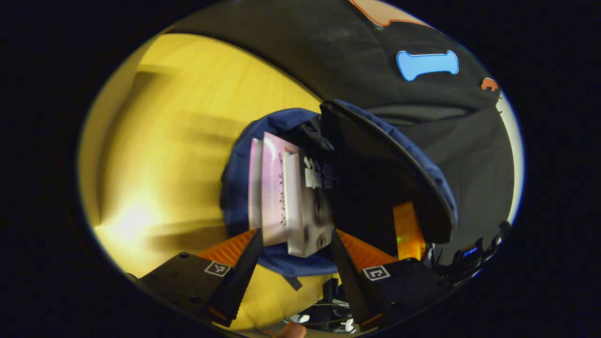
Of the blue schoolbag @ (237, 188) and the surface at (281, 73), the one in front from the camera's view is the blue schoolbag @ (237, 188).
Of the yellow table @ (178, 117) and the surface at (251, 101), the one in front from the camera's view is the yellow table @ (178, 117).
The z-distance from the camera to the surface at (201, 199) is 16.8 cm.
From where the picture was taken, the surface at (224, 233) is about 18.0 cm away.
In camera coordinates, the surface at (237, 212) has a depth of 17.1 cm.
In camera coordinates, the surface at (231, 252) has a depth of 8.9 cm.
